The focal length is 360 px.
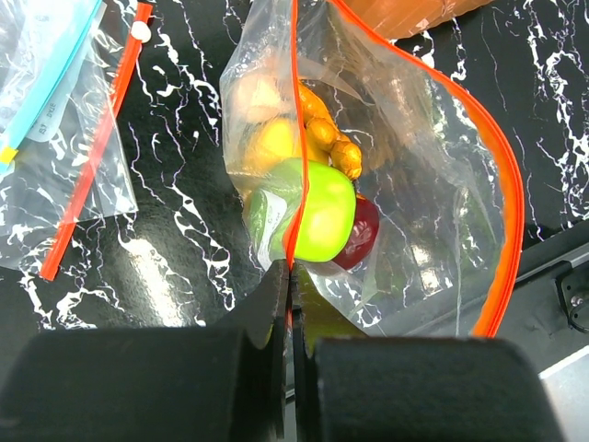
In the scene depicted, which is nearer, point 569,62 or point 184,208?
point 184,208

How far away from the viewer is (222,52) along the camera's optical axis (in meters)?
0.350

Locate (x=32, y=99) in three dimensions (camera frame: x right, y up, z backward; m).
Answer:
(-0.222, 0.105, -0.299)

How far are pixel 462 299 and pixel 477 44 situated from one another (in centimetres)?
30.1

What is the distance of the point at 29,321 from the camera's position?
0.326 m

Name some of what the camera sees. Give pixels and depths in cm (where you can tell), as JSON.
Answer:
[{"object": "green apple", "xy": [322, 212], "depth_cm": 23.4}, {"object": "red strip", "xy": [92, 157], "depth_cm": 32.7}, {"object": "clear bag", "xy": [414, 184]}, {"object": "zipper", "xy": [304, 158]}, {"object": "light blue strip", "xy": [46, 92], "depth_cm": 29.9}]

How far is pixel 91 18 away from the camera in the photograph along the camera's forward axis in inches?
11.76

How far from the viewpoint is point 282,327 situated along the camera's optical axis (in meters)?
0.090

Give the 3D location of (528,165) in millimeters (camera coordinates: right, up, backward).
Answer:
(288, 73, -440)

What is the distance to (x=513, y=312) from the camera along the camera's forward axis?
0.446m

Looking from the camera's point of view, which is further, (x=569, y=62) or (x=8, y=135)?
(x=569, y=62)

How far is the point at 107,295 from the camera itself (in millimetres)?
339

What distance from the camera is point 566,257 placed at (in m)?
0.464

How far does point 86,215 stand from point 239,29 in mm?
232

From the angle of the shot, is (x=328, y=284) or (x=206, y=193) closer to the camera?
(x=206, y=193)

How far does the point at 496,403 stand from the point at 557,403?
59.3 cm

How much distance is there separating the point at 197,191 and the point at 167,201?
3.0cm

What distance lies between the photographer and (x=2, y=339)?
32.2 cm
